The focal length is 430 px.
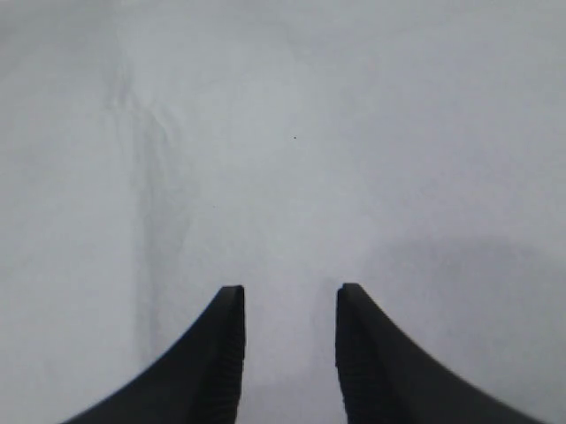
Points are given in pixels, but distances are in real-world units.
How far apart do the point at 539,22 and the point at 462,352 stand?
24.4cm

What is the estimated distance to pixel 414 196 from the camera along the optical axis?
0.231m

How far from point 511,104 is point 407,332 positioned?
158mm

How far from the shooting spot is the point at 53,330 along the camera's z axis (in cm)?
21.2

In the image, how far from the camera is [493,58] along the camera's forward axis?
0.947ft

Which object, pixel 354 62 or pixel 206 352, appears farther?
pixel 354 62

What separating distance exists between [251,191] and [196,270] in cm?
5.5

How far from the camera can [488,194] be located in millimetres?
225

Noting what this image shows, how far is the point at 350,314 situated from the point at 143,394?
5.1 centimetres

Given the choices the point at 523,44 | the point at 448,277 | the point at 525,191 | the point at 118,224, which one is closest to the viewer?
the point at 448,277

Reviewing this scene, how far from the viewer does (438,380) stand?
73 millimetres

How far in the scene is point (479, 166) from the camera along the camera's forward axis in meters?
0.237

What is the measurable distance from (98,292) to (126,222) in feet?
0.141

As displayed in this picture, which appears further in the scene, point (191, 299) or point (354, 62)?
point (354, 62)

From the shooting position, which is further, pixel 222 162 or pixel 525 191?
pixel 222 162

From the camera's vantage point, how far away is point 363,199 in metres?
0.234

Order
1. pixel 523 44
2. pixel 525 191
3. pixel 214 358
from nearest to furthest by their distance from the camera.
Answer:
pixel 214 358 < pixel 525 191 < pixel 523 44

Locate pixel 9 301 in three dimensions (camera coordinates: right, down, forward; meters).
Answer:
(-0.143, 0.055, 0.226)

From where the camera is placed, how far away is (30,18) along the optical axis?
0.415m

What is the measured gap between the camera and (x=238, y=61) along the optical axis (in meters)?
0.329

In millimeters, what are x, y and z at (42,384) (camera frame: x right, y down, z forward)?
(-110, 85, 196)

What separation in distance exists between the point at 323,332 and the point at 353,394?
0.095 metres

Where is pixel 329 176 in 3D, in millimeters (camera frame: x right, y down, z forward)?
(24, -10, 247)
